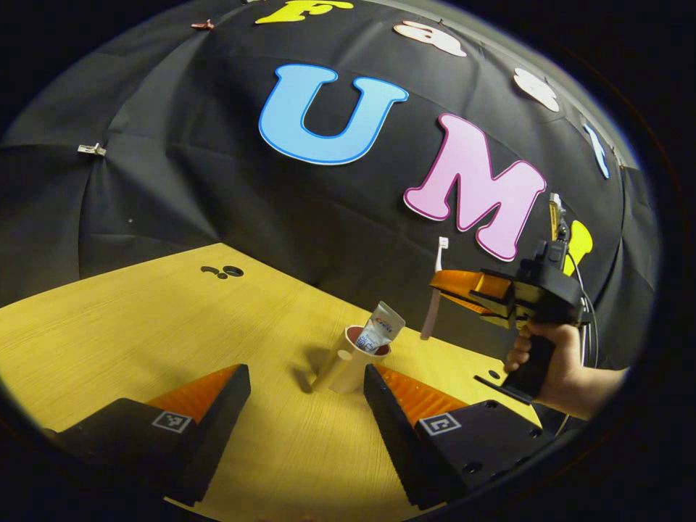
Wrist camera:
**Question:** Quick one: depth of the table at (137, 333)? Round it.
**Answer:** 8 in

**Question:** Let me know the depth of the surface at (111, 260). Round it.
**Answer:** 15 in

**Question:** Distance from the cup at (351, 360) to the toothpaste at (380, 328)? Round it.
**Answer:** 3 in

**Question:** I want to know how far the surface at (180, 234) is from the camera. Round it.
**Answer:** 21 in

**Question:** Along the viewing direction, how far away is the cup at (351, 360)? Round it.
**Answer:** 9 in

